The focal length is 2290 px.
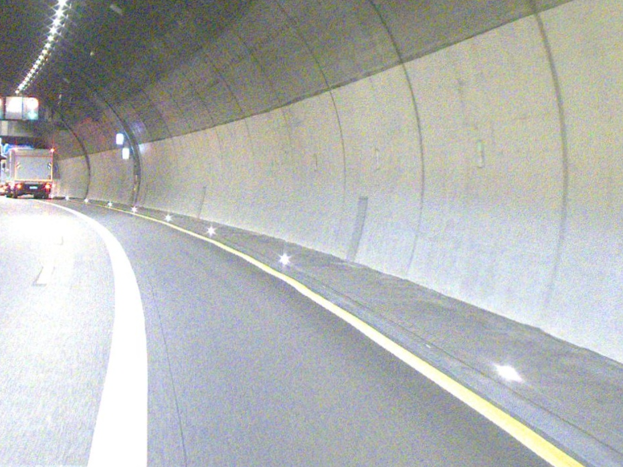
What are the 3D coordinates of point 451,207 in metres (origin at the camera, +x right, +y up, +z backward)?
(1.88, 0.35, -30.84)

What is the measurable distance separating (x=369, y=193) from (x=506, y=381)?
79.2 feet

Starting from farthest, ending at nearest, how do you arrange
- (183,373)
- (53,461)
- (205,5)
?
(205,5) → (183,373) → (53,461)

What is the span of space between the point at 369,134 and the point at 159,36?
3579 cm

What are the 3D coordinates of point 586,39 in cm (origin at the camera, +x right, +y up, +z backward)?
(245, 172, -2059)

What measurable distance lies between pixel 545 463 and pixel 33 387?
482 centimetres

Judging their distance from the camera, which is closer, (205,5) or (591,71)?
(591,71)

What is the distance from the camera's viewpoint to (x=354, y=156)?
141ft

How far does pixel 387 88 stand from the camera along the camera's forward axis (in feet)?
119

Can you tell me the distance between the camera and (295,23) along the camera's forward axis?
44072 mm

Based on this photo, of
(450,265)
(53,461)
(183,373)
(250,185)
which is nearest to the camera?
(53,461)

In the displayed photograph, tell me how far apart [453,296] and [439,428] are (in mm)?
14360

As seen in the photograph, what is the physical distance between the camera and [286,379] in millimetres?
17314

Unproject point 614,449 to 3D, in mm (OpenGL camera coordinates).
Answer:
(1659, -1175, -12662)

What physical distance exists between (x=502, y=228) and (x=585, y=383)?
9.41 meters

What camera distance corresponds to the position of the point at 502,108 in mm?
26020

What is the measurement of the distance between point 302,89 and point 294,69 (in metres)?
0.54

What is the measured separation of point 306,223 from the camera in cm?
5178

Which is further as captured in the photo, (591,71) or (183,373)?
(591,71)

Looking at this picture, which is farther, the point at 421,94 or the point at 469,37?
the point at 421,94

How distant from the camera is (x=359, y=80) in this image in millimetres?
39618

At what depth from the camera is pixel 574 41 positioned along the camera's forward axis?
2120 centimetres

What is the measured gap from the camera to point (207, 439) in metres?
13.1
